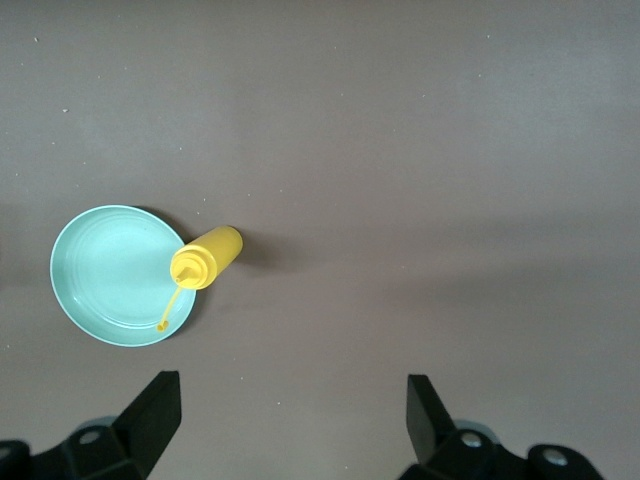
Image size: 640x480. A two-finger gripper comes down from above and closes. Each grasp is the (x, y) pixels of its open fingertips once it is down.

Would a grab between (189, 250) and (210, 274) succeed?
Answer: No

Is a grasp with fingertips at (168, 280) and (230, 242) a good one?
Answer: Yes

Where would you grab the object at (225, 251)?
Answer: [[179, 237], [220, 286]]

